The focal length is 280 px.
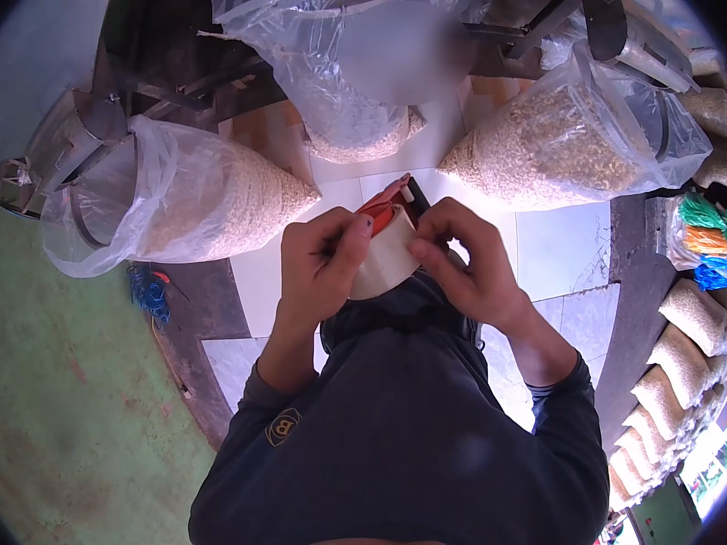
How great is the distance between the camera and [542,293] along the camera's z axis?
151.6 cm

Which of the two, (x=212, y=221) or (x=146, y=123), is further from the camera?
(x=212, y=221)

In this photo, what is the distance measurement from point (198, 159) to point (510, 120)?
0.85m

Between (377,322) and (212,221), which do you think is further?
(212,221)

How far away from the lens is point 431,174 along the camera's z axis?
133.2cm

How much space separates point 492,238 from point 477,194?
1.24m

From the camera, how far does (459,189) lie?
51.61 inches

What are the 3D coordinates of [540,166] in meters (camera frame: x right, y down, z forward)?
(0.472, -0.280, 0.595)

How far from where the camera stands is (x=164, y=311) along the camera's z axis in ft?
5.72

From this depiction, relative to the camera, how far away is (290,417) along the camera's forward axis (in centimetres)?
28.8

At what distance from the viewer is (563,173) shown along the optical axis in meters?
0.58

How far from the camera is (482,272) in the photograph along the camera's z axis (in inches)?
8.62

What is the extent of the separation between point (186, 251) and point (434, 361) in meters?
0.65

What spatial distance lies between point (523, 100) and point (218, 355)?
226.6 centimetres

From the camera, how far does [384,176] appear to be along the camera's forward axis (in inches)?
53.44

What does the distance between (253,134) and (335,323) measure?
4.460 ft

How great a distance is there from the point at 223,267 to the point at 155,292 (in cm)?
73.3

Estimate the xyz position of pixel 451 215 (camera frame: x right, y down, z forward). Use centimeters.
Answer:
(7.3, -4.7, 22.3)

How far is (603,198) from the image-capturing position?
1.754 feet

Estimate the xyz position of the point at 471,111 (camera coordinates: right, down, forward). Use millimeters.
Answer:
(602, -884, 1270)
